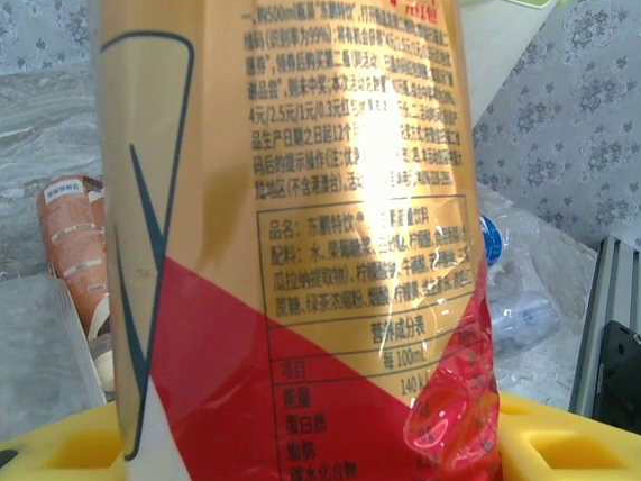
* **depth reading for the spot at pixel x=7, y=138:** 44 cm
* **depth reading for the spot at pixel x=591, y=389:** 41 cm
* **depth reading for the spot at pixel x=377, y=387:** 5 cm
